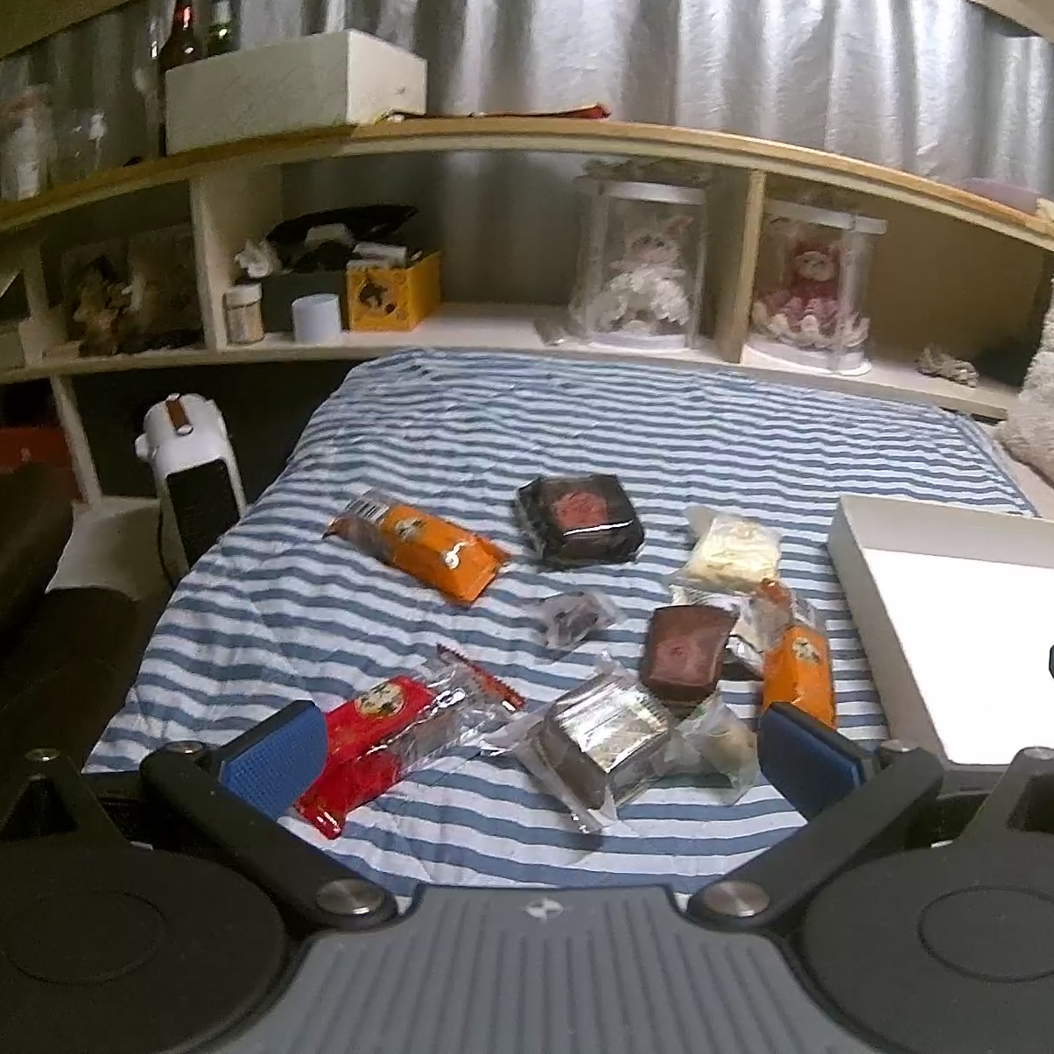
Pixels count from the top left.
Going straight from the orange packet at column 424, row 545 to the striped bed cover at column 283, row 613 covers 10.3 centimetres.
A grasp on the orange packet at column 424, row 545 requires a jaw opening of about 4.3 centimetres.
The striped bed cover lies at roughly 38.6 centimetres from the camera.
